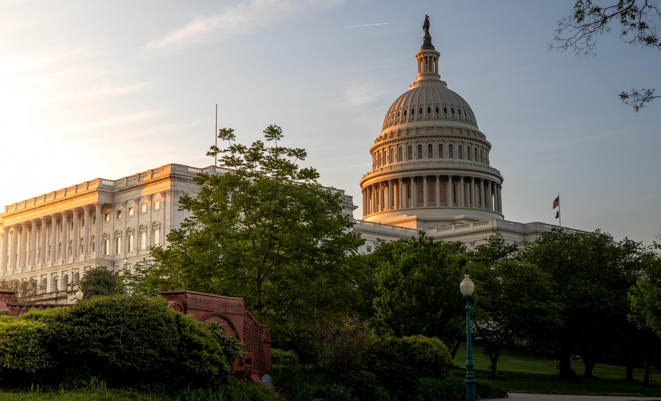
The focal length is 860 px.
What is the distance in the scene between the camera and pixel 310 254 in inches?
1547

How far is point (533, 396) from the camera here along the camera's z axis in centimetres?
4297

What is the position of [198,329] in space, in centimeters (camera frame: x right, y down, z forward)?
(-390, 379, 2525)

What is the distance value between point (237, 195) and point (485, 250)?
38.0 m

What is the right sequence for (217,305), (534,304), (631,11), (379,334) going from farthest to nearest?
1. (534,304)
2. (379,334)
3. (217,305)
4. (631,11)

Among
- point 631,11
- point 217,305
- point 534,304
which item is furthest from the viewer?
point 534,304

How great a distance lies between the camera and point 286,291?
126 ft

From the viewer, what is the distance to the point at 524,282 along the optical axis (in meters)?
60.3

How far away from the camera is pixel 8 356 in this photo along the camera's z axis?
22.2 meters

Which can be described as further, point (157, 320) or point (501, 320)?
point (501, 320)

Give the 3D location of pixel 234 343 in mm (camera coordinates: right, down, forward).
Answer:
(-3065, 4595, 27406)

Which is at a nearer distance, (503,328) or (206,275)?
(206,275)

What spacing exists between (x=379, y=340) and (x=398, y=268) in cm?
1279

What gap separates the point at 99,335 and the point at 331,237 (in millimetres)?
18243

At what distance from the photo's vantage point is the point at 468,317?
3098 centimetres

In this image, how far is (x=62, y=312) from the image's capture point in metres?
23.9

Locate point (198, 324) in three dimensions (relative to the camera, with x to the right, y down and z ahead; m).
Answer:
(-3.93, 3.70, 25.50)

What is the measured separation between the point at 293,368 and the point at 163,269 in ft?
46.5

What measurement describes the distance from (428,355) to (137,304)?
16.1 metres

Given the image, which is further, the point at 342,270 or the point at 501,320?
the point at 501,320

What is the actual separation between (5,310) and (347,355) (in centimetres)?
1237

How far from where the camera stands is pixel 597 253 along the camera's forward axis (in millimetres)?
66688

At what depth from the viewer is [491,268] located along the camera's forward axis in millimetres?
77312
